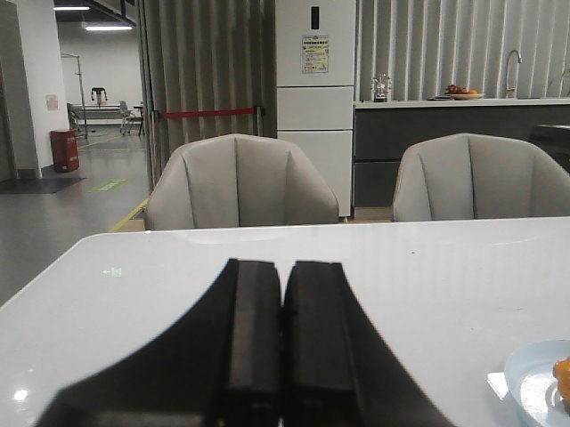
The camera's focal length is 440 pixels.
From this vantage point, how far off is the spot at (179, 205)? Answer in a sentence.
The spot at (179, 205) lies at roughly 1093 mm from the camera.
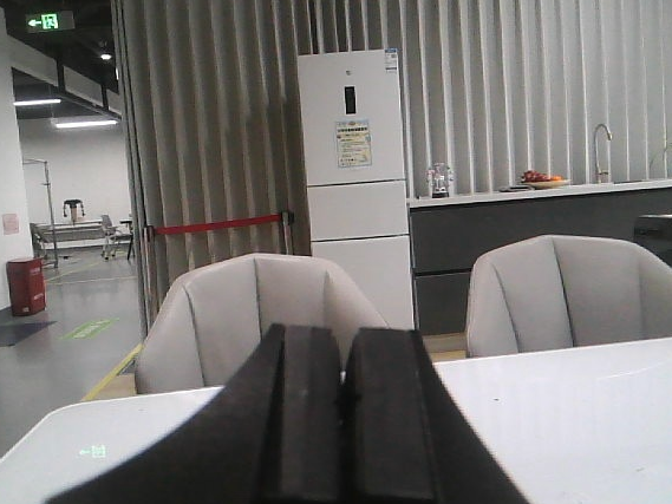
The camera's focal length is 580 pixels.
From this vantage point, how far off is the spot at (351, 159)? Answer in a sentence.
The spot at (351, 159) lies at roughly 3264 mm from the camera.
